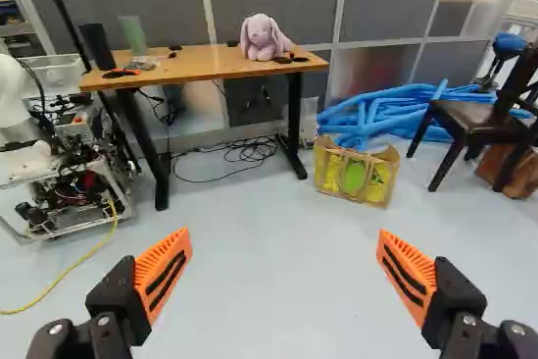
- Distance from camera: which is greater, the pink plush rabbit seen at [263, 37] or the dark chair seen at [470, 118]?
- The dark chair.
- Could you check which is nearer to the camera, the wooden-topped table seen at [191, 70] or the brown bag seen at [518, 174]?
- The wooden-topped table.
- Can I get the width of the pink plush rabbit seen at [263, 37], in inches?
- Around 8.3 inches.
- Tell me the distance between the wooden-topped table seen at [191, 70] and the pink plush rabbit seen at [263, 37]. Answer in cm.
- Around 36.4 centimetres.
